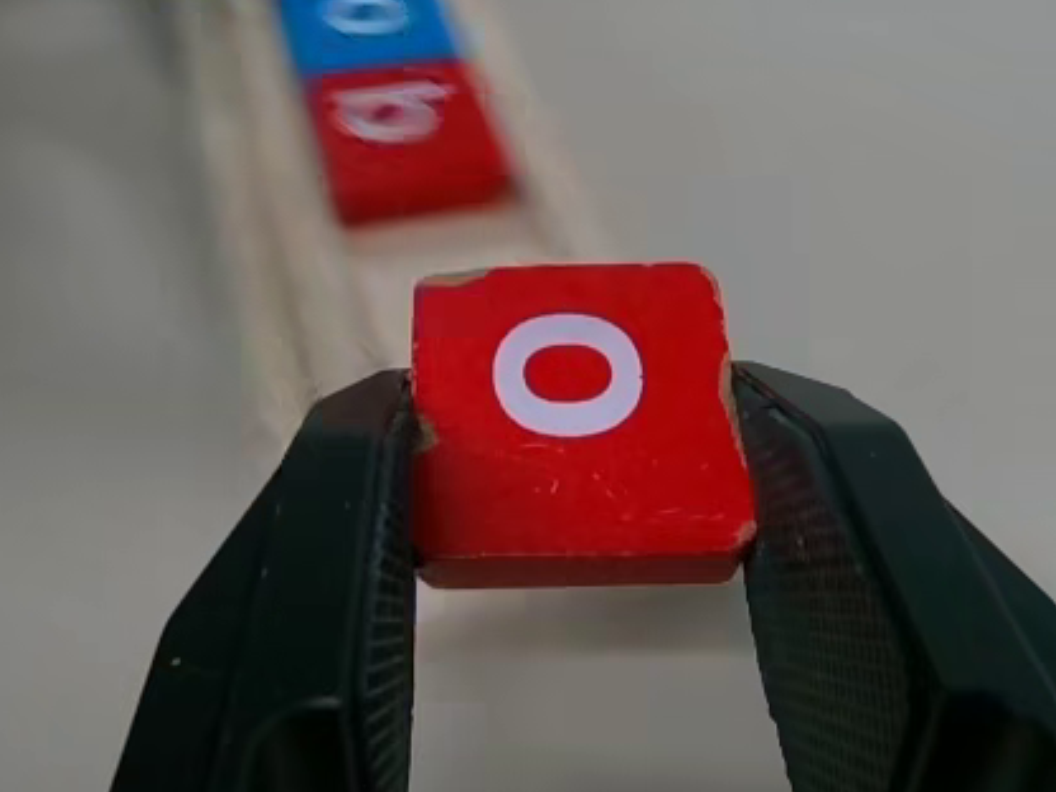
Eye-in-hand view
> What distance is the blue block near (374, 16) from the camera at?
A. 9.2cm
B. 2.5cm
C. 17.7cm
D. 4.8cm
C
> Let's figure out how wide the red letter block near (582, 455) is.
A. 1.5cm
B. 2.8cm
B
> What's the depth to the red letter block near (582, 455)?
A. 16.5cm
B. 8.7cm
B
